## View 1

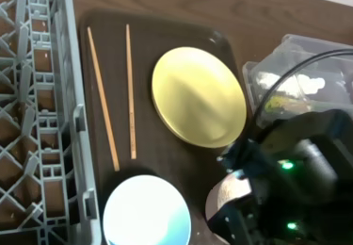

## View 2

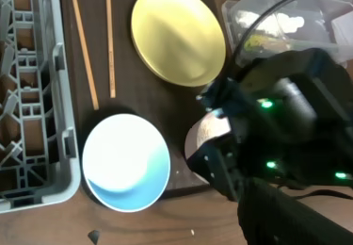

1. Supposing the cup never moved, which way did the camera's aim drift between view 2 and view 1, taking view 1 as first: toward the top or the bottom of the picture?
the bottom
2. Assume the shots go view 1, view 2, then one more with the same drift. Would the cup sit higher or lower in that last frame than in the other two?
higher
